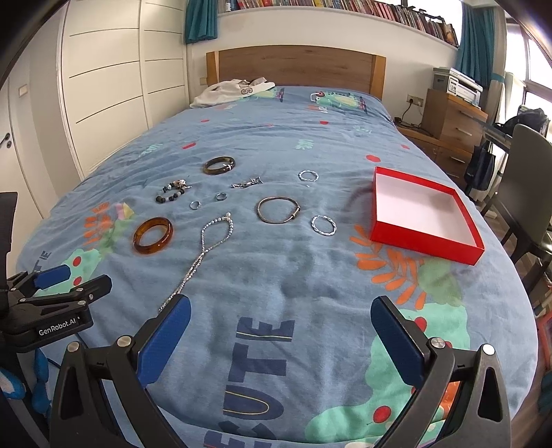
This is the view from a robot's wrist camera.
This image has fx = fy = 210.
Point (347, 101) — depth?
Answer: About 114.9 centimetres.
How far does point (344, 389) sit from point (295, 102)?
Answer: About 143.6 centimetres.
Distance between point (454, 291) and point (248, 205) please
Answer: About 35.3 centimetres.
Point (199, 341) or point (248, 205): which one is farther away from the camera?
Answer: Point (248, 205).
